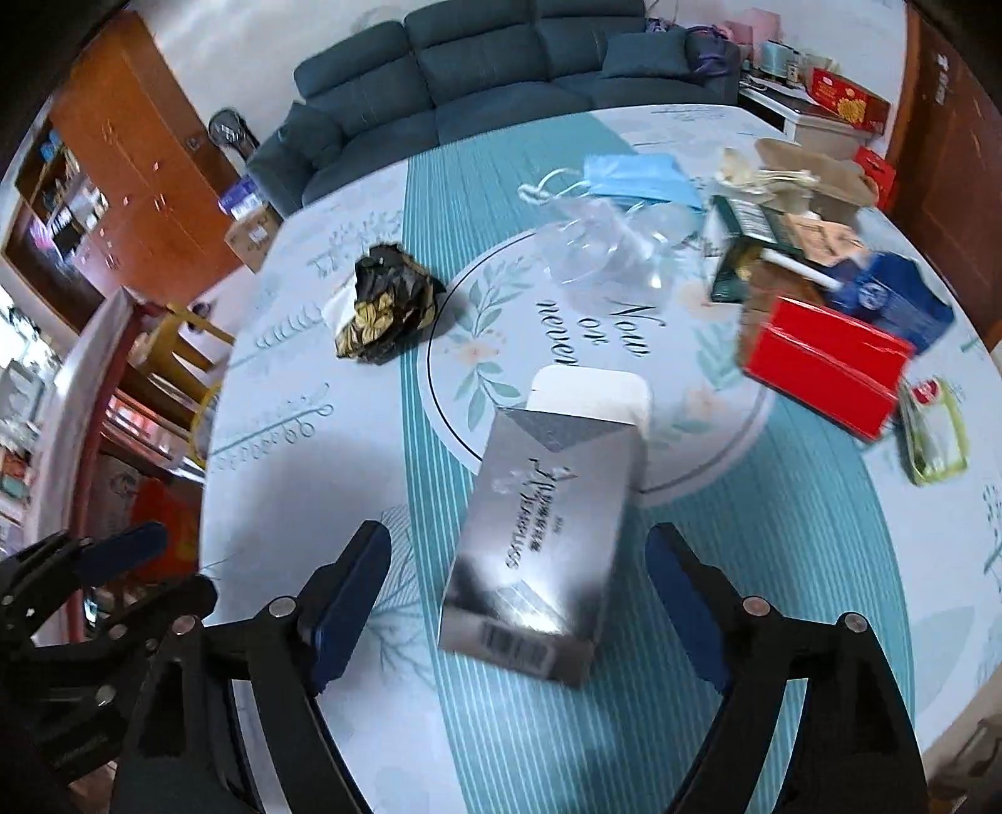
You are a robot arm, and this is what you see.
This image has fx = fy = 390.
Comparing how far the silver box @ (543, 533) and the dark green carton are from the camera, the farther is the dark green carton.
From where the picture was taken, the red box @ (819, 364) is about 6 inches away.
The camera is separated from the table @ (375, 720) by 6 inches.
